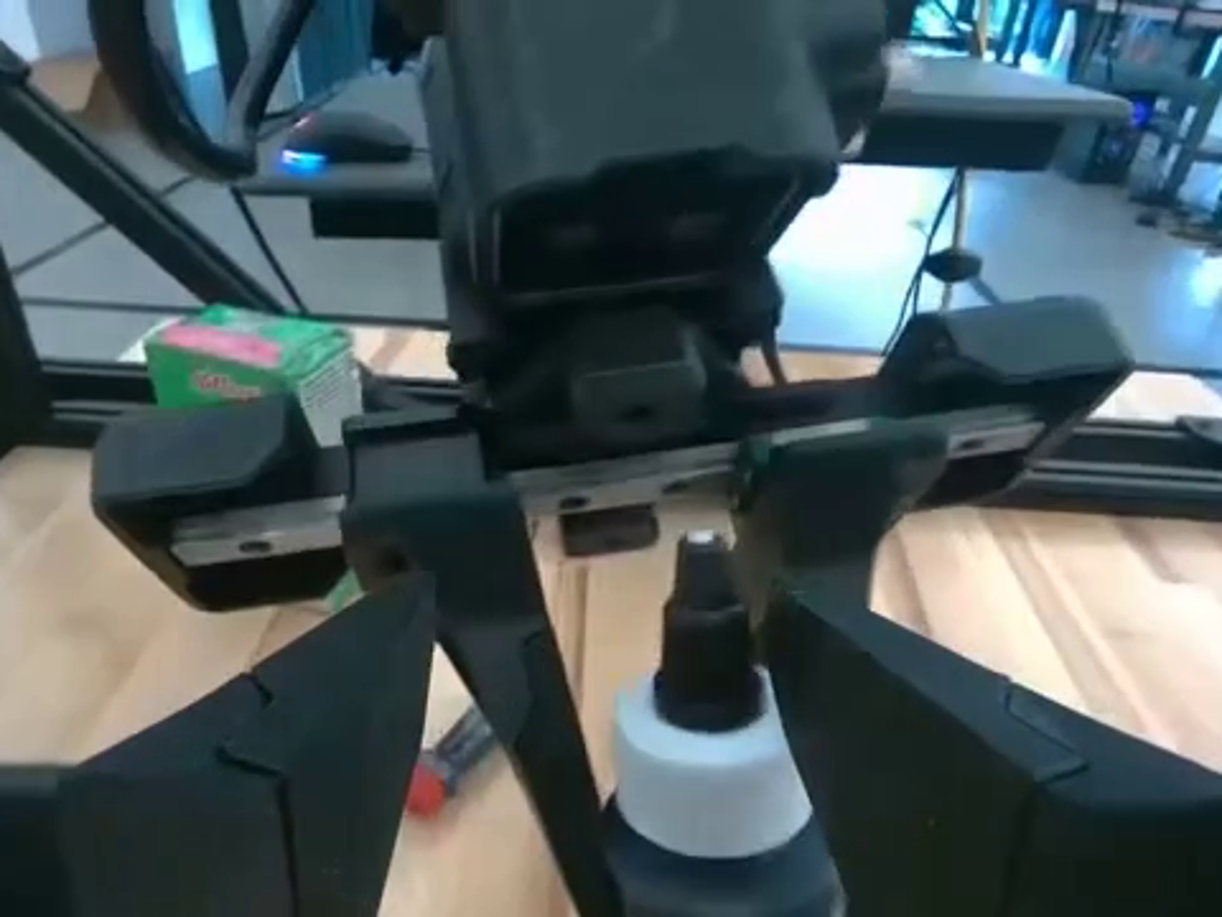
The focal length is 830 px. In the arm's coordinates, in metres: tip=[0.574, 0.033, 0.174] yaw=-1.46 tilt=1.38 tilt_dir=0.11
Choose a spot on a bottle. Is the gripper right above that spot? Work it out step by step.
Bottle: at (711, 831)
Where the gripper would land: (598, 798)
Gap right in the image ≈ 0.019 m
Gap up in the image ≈ 0.000 m
Image right, in the arm's axes = (cos(yaw), sin(yaw)) = (cos(-1.46), sin(-1.46)) = (0.111, -0.994)
Image up, in the arm's axes = (-sin(yaw), cos(yaw)) = (0.994, 0.111)
Move = gap right * image right + gap up * image up = 0.019 * (0.111, -0.994) + 0.000 * (0.994, 0.111) = (0.002, -0.019) m
Target = tip + move = (0.574, 0.033) + (0.002, -0.019) = (0.576, 0.014) m
Distance to move = sqrt(0.002^2 + (-0.019)^2) = 0.019 m
Lined up (within 0.02 m)? 0.019 < 0.02, so yes
